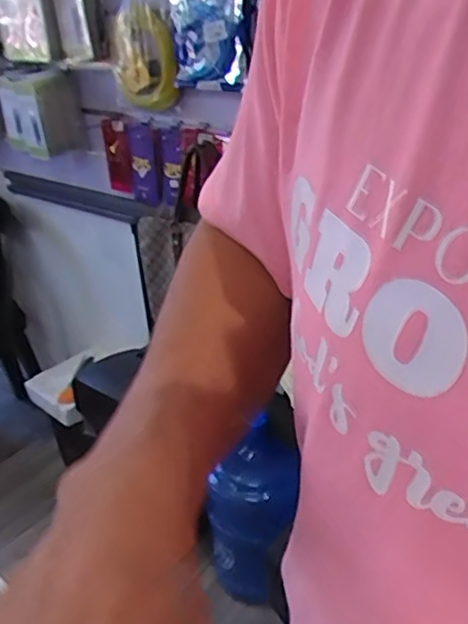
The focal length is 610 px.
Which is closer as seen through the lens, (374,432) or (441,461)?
(441,461)

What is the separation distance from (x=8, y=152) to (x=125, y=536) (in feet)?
5.15

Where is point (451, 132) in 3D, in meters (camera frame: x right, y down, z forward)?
(0.063, -0.052, 0.175)

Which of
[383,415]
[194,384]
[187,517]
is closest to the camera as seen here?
[383,415]

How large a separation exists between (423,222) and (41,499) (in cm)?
178.4

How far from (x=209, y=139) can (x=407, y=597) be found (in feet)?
3.49

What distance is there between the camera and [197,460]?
272 mm

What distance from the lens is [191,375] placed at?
304 millimetres

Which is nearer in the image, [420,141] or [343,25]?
[420,141]

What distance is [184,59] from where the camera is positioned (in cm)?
113.9

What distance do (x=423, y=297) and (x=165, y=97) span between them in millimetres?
1128

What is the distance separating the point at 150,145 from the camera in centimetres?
126.9

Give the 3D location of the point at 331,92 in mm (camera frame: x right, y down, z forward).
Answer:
(36, -80, 221)

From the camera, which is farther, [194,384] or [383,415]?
[194,384]

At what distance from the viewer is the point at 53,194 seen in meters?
1.47

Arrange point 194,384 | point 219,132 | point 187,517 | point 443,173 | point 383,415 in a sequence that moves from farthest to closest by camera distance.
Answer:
1. point 219,132
2. point 194,384
3. point 187,517
4. point 383,415
5. point 443,173

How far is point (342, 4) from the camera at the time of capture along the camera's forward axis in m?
0.22

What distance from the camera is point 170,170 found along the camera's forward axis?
132.0cm

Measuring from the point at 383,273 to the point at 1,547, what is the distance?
66.71 inches

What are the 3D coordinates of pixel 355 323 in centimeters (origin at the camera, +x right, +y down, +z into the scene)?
(4.0, 0.4, 20.0)

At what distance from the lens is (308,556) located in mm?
271

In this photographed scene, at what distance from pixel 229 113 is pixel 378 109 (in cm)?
100.3

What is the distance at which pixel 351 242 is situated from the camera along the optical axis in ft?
0.67
